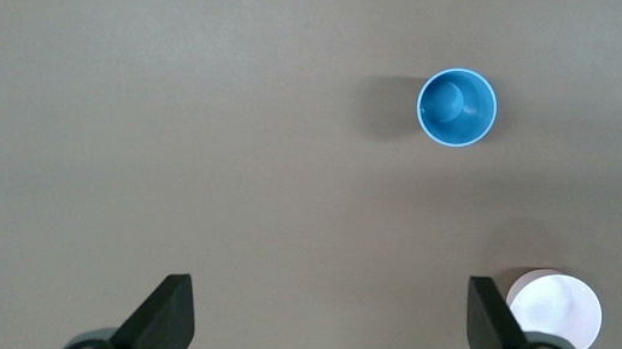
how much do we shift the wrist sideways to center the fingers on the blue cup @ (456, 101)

13.0 centimetres to the right.

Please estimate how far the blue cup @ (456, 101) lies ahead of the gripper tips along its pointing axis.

42.6 centimetres.

